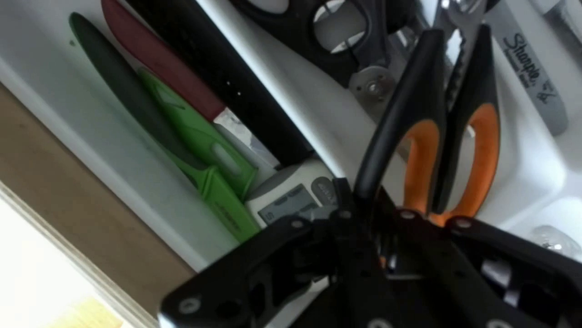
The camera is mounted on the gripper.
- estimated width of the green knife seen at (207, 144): 1.9 centimetres
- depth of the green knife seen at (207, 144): 20.4 centimetres
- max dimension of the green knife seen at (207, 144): 8.8 centimetres
